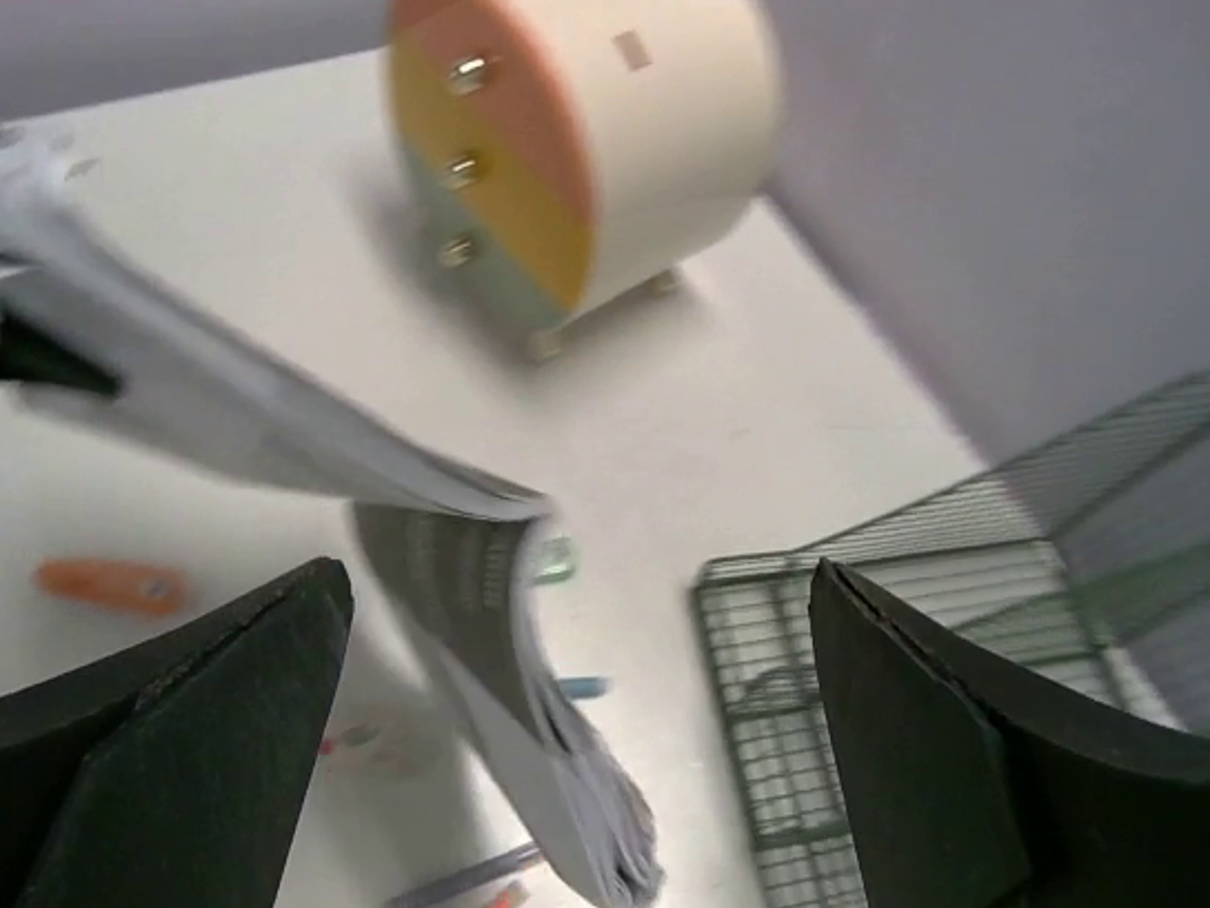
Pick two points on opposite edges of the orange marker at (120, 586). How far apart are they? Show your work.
Physical size ≈ 9.0 cm
Edges: (34, 574), (185, 596)
Apparent size = √((185 − 34)² + (596 − 574)²) = 153 px
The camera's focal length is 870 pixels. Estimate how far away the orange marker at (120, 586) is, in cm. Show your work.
Depth = focal length × physical size / apparent size = 870 × 9.0 / 153 = 51.2 cm
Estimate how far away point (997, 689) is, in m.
0.09
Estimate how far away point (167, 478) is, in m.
0.58
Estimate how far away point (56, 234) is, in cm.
19.9
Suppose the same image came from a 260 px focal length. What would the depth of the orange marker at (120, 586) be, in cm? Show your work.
Depth = focal length × physical size / apparent size = 260 × 9.0 / 153 = 15.3 cm
